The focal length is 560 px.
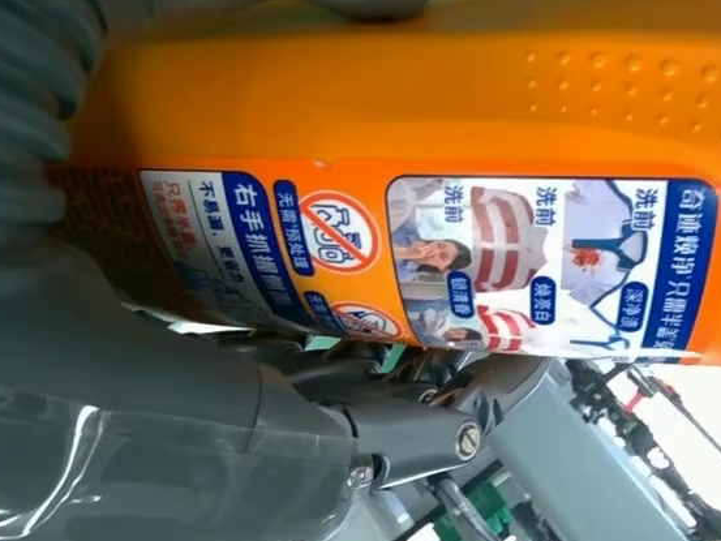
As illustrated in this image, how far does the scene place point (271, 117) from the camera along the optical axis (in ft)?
0.367

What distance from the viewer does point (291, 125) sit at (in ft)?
0.363

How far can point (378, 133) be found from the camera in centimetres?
10.4

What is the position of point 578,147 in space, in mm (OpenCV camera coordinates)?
(37, -21, 91)

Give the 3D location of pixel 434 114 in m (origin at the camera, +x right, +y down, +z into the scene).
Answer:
(0.014, -0.028, 0.100)

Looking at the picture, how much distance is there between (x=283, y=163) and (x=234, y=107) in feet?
0.049

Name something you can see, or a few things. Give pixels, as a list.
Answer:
- bottle (612, 90)
- printed label (442, 260)

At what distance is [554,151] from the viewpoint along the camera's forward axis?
0.305 feet

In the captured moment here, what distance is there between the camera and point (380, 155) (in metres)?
0.105

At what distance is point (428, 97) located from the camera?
100mm

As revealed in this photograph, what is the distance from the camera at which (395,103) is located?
4.03 inches

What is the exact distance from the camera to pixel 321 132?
0.356 ft
